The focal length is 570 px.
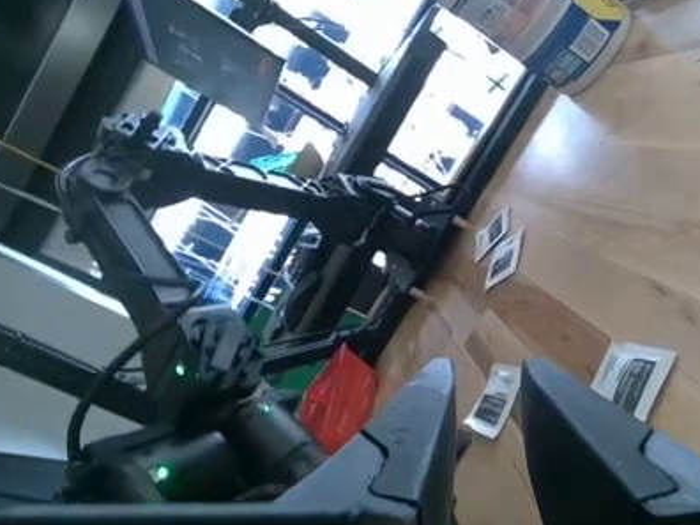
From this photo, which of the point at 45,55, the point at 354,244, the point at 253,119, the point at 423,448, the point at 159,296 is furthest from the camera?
the point at 45,55

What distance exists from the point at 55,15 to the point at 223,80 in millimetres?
1608

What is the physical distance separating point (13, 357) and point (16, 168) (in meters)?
2.148

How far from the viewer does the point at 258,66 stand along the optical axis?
1104mm

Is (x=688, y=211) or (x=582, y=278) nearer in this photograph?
(x=688, y=211)

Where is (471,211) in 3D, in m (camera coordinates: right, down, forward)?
(0.155, -0.065, 0.719)

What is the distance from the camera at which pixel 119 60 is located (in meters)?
2.506

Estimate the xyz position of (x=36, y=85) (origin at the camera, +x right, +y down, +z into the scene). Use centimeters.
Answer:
(-120.7, -68.7, 248.1)

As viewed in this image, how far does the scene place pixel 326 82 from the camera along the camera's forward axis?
10.581 ft

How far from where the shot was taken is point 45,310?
102.89 inches

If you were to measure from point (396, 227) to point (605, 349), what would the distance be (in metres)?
0.431

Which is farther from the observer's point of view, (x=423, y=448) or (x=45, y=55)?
(x=45, y=55)

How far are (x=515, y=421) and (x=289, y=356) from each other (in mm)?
437

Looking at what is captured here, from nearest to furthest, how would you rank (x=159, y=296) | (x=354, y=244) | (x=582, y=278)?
(x=582, y=278)
(x=159, y=296)
(x=354, y=244)

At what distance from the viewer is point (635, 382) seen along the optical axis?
0.951 ft

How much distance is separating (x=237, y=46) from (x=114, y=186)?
666 mm

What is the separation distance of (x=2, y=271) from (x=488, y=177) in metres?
2.468

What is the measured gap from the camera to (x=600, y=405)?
0.077 metres

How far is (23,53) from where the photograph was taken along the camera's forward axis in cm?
247.4

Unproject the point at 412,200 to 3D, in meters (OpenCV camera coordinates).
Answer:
(0.084, -0.081, 0.755)

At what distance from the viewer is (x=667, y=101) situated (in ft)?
1.341

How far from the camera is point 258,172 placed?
25.98 inches

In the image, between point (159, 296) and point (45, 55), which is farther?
point (45, 55)
